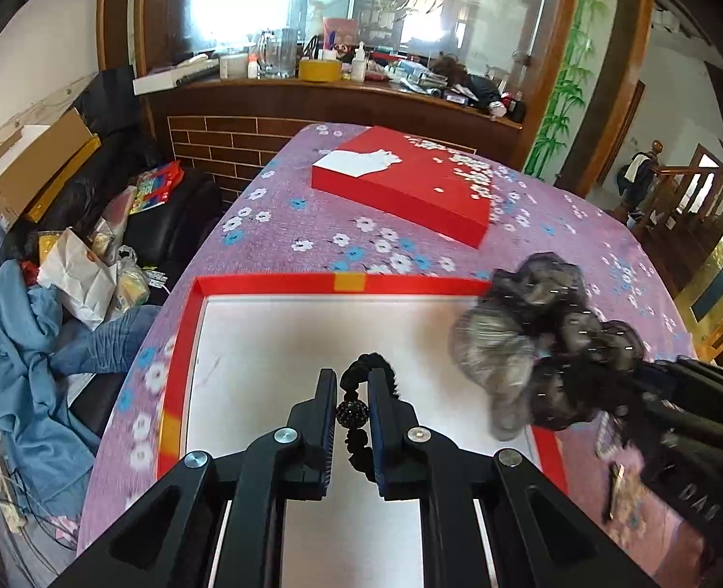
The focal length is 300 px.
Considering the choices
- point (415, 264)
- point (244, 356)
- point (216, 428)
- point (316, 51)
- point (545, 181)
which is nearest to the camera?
point (216, 428)

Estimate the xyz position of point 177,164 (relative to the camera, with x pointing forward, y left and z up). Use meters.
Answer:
(0.729, 0.570, 0.410)

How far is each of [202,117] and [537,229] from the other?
3.053 ft

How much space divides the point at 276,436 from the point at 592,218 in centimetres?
75.9

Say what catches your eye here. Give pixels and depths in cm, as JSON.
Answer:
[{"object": "open red box", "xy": [269, 284], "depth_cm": 22.9}]

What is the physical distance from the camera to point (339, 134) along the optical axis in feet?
1.66

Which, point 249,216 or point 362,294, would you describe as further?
point 249,216

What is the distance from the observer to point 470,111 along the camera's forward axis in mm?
592

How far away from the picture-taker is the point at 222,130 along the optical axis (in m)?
0.72

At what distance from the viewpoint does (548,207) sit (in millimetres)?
488

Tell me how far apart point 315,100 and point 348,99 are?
0.08 m

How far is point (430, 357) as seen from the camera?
0.749 ft

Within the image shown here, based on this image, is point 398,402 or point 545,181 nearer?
point 398,402

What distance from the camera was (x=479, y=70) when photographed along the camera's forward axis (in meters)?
0.62

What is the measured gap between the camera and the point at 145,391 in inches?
6.79

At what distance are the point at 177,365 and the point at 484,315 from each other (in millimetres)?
209

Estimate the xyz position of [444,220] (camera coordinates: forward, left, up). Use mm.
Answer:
(341, -100, 89)

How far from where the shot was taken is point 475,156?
1.814 ft
